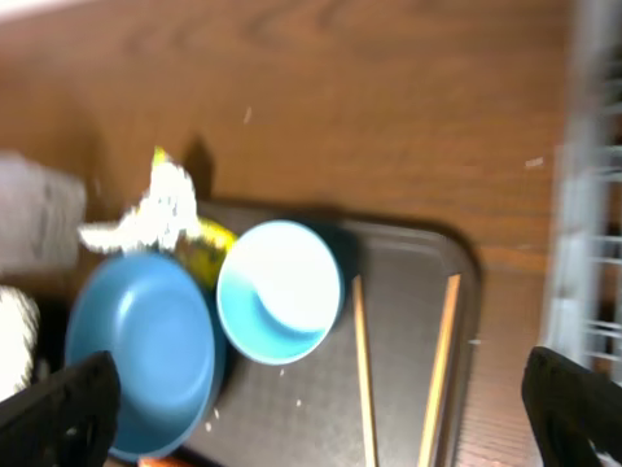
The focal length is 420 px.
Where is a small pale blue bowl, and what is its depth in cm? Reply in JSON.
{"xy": [281, 284], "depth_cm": 41.4}
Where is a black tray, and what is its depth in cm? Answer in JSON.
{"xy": [270, 432], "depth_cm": 40.4}
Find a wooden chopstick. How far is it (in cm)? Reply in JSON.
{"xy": [449, 311], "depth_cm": 35.2}
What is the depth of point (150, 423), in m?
0.444
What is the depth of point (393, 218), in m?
0.384
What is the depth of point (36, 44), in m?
0.660
